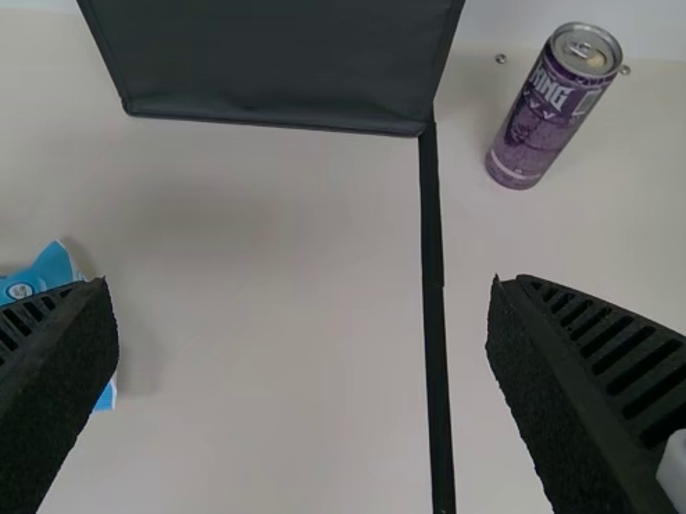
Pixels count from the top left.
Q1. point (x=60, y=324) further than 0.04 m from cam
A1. yes

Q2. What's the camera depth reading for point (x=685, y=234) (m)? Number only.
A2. 0.516

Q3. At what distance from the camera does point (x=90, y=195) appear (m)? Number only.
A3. 0.488

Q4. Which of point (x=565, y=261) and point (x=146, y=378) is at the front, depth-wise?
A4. point (x=146, y=378)

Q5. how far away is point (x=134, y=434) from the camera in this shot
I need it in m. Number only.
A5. 0.405

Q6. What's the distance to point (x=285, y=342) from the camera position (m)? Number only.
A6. 0.443

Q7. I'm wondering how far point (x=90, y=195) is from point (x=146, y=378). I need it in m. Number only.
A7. 0.179

